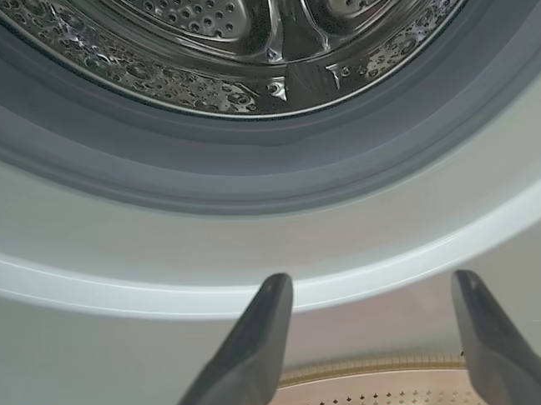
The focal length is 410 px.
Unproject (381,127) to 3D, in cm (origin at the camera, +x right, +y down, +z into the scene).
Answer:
(5.7, -3.8, 20.7)

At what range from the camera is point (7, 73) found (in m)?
0.20

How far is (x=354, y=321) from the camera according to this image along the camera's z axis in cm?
27.6

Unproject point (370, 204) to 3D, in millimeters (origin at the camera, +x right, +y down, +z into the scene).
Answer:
(56, 2, 229)

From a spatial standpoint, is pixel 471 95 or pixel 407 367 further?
pixel 407 367

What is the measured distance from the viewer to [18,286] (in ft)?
0.80

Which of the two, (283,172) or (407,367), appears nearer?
(283,172)

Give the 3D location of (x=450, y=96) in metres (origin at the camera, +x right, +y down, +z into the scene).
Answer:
(0.083, -0.050, 0.182)

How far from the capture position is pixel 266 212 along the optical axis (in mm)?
230

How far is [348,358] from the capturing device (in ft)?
1.02

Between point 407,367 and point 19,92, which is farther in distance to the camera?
point 407,367

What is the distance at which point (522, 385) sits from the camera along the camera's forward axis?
0.204 feet

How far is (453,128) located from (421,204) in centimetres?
5.5

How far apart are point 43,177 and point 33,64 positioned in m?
0.06

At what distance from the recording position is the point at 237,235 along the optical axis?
0.797 ft

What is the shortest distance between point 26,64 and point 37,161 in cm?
4.8

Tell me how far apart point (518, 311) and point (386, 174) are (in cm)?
18.6

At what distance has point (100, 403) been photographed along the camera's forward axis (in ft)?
1.15

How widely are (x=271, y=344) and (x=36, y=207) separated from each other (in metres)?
0.18

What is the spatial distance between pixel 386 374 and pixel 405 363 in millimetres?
16

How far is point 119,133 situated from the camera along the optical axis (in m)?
0.22
